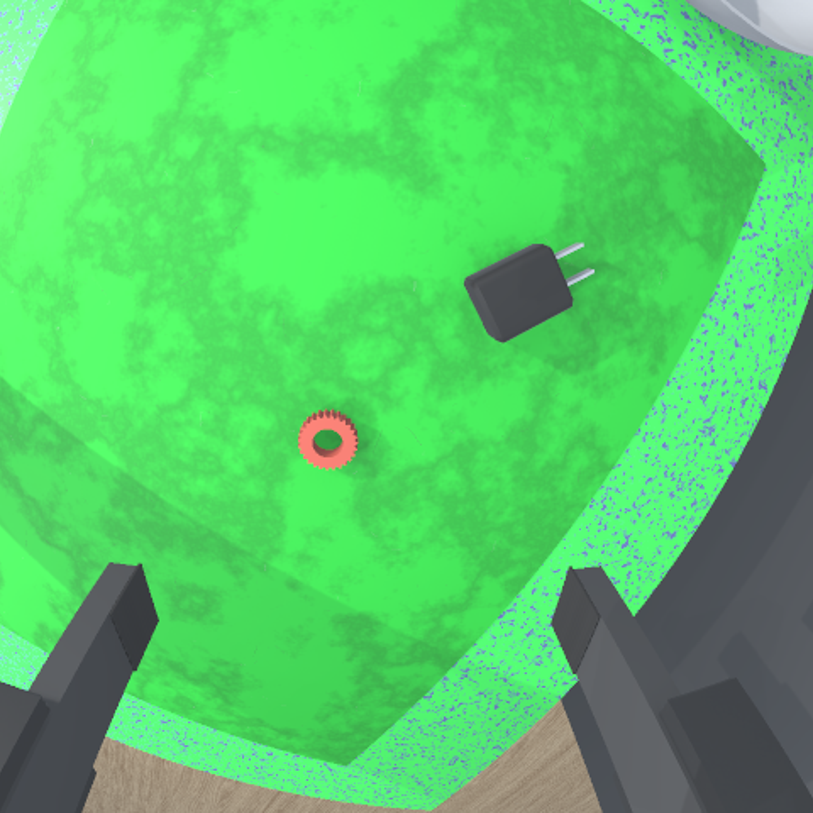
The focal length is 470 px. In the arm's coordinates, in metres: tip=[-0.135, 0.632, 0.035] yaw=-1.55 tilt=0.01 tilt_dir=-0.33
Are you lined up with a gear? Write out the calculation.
Gear: at (324, 454)
Where the gripper would land: (355, 438)
Gap right in the picture ~ -0.014 m
Gap up in the picture ~ -0.010 m
Picture right, in the arm's axes = (cos(yaw), sin(yaw)) = (cos(-1.55), sin(-1.55)) = (0.021, -1.000)
Picture up, in the arm's axes = (-sin(yaw), cos(yaw)) = (1.000, 0.021)
Move = gap right * picture right + gap up * picture up = -0.014 * (0.021, -1.000) + (-0.010) * (1.000, 0.021) = (-0.010, 0.014) m
Goal = tip + move = (-0.135, 0.632) + (-0.010, 0.014) = (-0.145, 0.646) m
Distance to move = sqrt((-0.010)**2 + 0.014**2) = 0.017 m
Lined up (within 0.02 m)? 0.017 < 0.02, so yes
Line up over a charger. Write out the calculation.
Charger: at (522, 290)
Where the gripper would land: (355, 438)
Gap right in the picture ~ 0.066 m
Gap up in the picture ~ 0.070 m
Picture right, in the arm's axes = (cos(yaw), sin(yaw)) = (cos(-1.55), sin(-1.55)) = (0.021, -1.000)
Picture up, in the arm's axes = (-sin(yaw), cos(yaw)) = (1.000, 0.021)
Move = gap right * picture right + gap up * picture up = 0.066 * (0.021, -1.000) + 0.070 * (1.000, 0.021) = (0.071, -0.065) m
Goal = tip + move = (-0.135, 0.632) + (0.071, -0.065) = (-0.064, 0.567) m
Distance to move = sqrt(0.071**2 + (-0.065)**2) = 0.096 m
Lined up before the move (within 0.02 m)? 0.096 >= 0.02, so no
